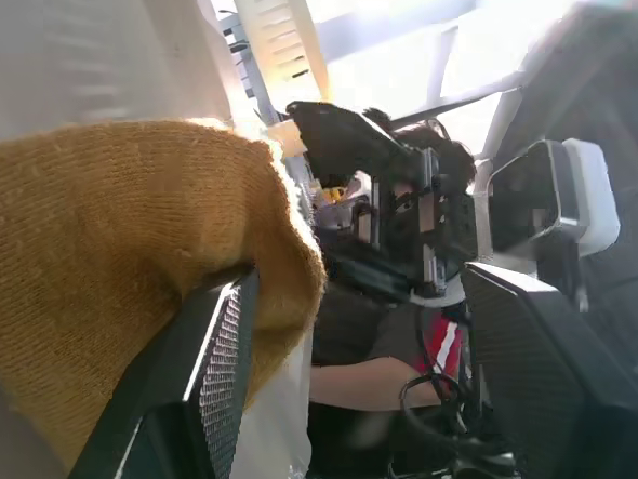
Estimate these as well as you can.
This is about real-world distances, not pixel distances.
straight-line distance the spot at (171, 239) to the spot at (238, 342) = 25 millimeters
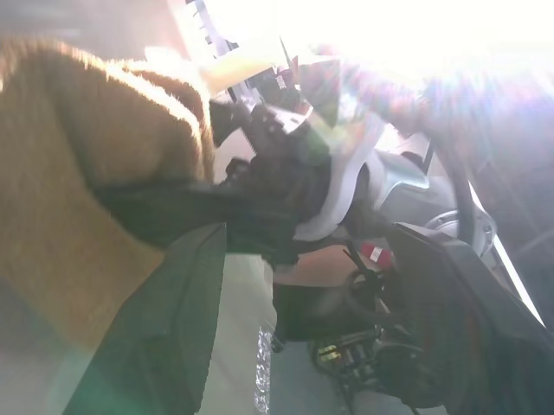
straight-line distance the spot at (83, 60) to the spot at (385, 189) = 140 millimeters
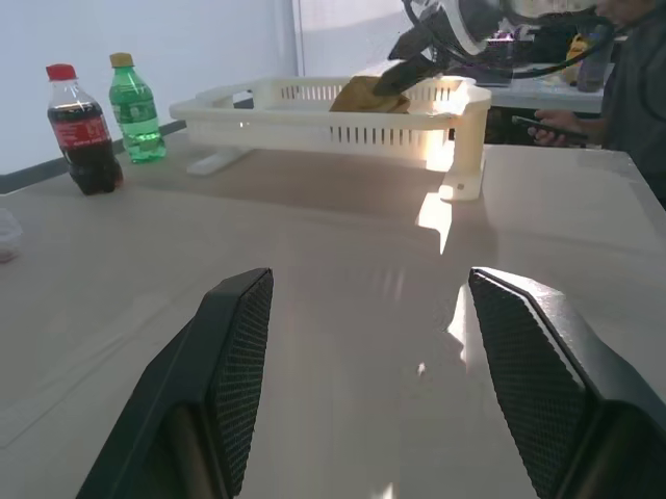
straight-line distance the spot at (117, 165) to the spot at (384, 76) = 376 millimeters
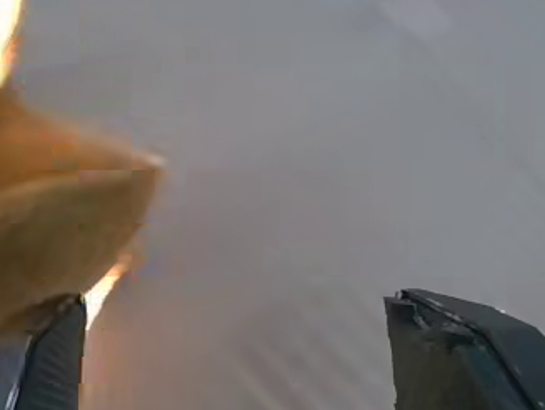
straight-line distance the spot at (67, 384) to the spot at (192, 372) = 78 millimeters
